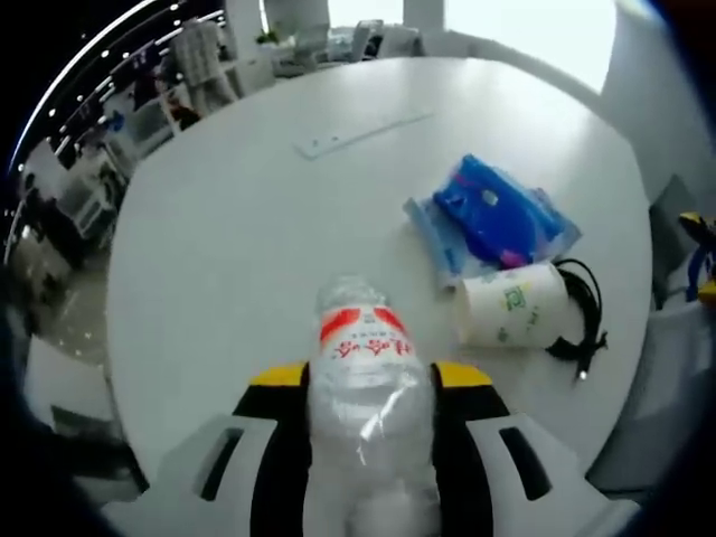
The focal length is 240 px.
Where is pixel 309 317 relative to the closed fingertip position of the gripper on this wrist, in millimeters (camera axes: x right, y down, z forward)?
(-50, -3, 84)

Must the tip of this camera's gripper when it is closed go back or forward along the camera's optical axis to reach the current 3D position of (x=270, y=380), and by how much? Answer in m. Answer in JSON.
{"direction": "back", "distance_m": 0.040}

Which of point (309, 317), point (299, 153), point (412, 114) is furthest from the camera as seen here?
point (412, 114)

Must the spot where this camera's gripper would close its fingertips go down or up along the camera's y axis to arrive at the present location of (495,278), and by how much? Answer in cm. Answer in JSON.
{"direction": "up", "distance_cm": 4.1}

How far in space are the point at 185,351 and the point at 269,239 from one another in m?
0.16

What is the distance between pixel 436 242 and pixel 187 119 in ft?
7.47

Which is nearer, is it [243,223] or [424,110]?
[243,223]

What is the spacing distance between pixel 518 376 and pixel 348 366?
0.18 metres

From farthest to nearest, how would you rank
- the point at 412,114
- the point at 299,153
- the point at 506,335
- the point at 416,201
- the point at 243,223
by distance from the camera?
the point at 412,114 → the point at 299,153 → the point at 243,223 → the point at 416,201 → the point at 506,335

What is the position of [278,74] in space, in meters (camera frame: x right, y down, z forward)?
(-0.984, -2.102, 1.854)

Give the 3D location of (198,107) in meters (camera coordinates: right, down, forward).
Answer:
(-1.660, -1.544, 1.500)

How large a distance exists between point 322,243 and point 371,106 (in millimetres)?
377

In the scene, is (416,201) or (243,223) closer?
(416,201)

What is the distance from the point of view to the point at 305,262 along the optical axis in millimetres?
238

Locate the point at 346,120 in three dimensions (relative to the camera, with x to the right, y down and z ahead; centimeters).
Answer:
(-4.1, -28.3, 40.2)

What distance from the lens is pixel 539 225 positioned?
190 millimetres

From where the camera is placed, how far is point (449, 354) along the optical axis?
184mm

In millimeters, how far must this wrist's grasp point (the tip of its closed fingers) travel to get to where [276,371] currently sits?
50

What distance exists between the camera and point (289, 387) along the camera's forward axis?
3.16 inches

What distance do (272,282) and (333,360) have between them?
170mm

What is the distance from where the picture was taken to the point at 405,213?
266 millimetres

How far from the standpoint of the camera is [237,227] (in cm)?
27.1

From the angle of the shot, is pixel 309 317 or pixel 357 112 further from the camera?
pixel 357 112

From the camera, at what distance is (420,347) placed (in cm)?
19.0

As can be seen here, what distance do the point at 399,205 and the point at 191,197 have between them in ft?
1.15

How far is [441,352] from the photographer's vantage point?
18.6 centimetres

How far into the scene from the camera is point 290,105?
1.578 feet
